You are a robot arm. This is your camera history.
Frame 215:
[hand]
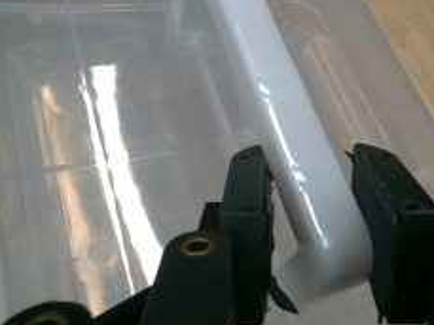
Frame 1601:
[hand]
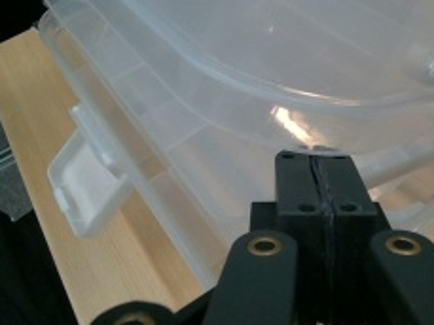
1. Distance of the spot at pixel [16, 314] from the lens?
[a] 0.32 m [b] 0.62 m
a
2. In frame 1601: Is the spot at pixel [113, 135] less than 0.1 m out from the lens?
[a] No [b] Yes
a
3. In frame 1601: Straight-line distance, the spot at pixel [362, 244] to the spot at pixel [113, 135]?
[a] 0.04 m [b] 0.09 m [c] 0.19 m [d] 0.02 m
c
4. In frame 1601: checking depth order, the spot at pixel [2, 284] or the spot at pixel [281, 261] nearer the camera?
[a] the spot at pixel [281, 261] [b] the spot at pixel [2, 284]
a
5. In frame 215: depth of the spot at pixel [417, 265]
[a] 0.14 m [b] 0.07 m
b
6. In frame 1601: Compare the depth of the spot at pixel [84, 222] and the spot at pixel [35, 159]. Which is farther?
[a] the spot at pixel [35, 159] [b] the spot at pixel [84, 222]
a
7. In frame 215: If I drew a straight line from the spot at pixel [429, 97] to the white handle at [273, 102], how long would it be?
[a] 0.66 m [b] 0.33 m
b
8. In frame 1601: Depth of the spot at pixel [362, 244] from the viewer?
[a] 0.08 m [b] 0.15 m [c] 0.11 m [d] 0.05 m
a
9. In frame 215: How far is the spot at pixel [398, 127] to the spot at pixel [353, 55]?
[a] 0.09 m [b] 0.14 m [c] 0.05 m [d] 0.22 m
a
